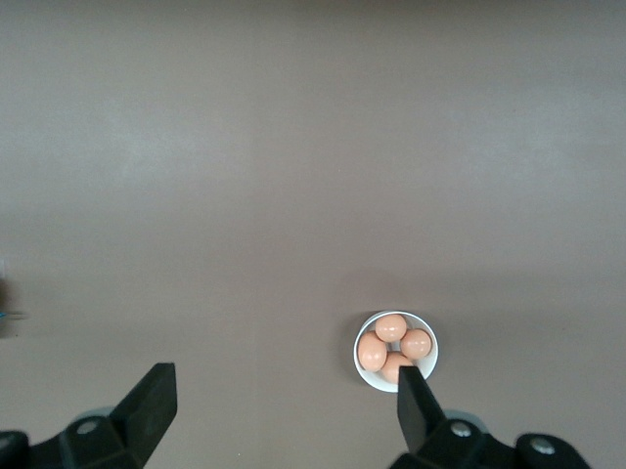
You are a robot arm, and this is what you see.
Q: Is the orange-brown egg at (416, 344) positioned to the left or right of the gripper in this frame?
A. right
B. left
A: A.
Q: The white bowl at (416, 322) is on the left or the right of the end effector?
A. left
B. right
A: B.
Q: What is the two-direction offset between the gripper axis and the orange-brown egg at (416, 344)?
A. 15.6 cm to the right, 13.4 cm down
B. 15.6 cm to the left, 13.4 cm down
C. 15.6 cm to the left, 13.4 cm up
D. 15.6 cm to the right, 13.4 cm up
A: A.
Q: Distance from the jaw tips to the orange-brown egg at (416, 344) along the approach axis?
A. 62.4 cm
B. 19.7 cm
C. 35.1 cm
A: C.
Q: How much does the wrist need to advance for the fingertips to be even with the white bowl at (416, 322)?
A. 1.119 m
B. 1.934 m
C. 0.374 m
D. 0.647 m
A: C.
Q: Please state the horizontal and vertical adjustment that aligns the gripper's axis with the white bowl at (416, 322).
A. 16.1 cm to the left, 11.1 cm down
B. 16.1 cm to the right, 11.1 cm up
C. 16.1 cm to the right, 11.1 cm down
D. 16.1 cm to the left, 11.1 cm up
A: C.
